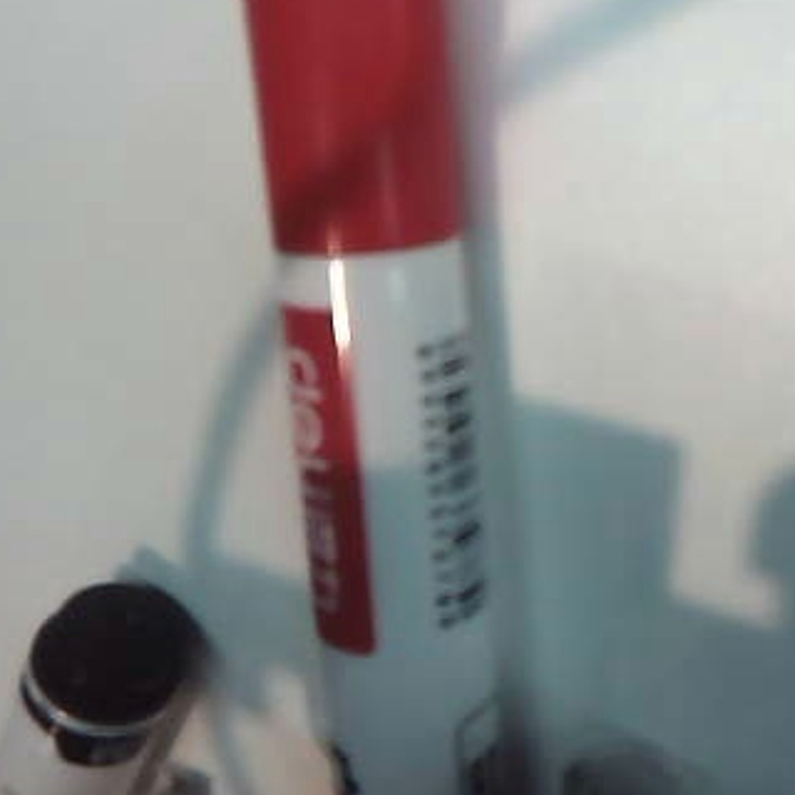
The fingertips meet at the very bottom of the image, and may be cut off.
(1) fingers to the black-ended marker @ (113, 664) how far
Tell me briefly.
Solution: The black-ended marker @ (113, 664) lies roughly 0.034 m from the fingertips.
